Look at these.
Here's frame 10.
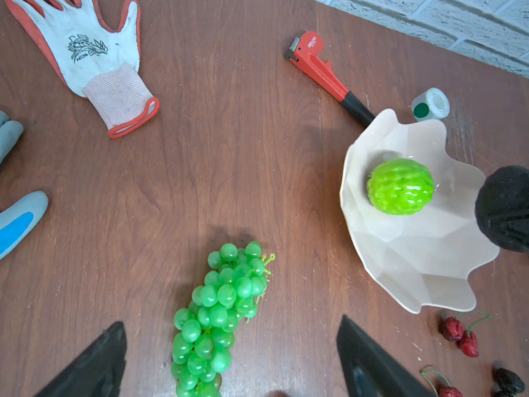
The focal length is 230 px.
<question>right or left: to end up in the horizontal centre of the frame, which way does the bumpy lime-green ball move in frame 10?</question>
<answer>left</answer>
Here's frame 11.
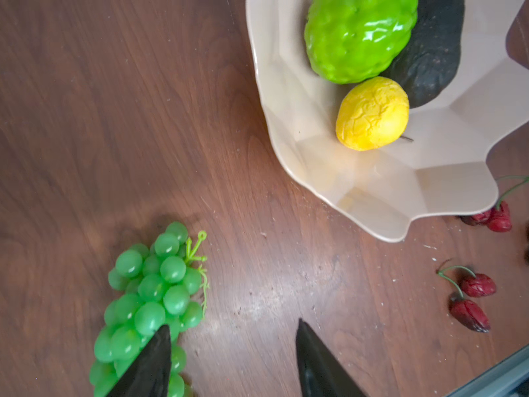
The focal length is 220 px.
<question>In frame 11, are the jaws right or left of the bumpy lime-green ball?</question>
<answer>left</answer>
